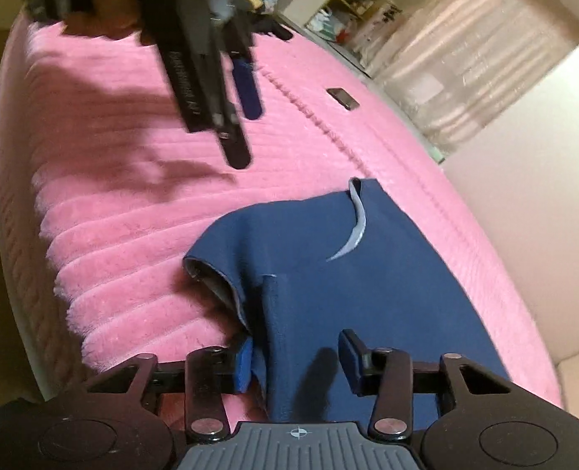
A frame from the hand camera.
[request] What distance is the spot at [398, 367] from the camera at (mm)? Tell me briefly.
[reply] Seen from the camera, the spot at [398, 367] lies at a depth of 83 mm.
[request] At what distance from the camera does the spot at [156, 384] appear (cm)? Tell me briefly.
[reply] Seen from the camera, the spot at [156, 384] lies at a depth of 7.8 cm.
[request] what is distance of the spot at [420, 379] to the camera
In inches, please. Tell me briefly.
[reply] From the viewpoint of this photo, the spot at [420, 379] is 3.3 in away.
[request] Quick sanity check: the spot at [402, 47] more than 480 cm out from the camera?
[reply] No
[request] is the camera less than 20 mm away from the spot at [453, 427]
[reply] No
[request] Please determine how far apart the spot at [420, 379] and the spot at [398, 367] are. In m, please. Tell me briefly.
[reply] The spot at [420, 379] and the spot at [398, 367] are 0.010 m apart.
